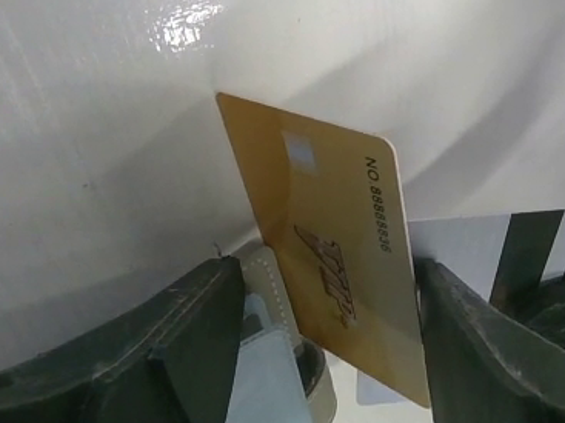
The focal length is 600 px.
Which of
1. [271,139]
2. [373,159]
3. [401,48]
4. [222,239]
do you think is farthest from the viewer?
[401,48]

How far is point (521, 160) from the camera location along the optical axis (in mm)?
271

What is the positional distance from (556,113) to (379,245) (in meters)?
0.197

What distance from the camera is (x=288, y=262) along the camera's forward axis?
168mm

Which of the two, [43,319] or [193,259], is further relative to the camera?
[193,259]

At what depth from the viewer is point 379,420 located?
9.89 inches

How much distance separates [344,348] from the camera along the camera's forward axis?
17.0 cm

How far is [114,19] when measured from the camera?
0.406 ft

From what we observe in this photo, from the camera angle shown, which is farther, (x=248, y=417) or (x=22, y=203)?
(x=248, y=417)

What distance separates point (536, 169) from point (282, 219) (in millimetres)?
182

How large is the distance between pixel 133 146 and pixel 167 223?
0.071ft

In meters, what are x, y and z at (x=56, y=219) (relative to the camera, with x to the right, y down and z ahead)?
(-0.046, 0.002, 0.129)

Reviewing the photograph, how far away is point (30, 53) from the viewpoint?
115mm

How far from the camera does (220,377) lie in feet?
0.391

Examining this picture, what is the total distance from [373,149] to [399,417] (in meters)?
0.186

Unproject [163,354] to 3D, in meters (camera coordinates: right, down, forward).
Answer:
(-0.017, 0.021, 0.089)

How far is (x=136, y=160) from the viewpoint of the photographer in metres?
0.137

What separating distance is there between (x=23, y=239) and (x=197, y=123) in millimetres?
45

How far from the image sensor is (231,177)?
0.515 feet

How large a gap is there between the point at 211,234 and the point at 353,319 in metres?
0.043

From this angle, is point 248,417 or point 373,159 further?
point 248,417

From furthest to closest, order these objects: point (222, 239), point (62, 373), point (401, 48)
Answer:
point (401, 48)
point (222, 239)
point (62, 373)

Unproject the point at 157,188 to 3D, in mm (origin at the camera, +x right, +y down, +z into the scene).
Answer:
(-28, -5, 143)
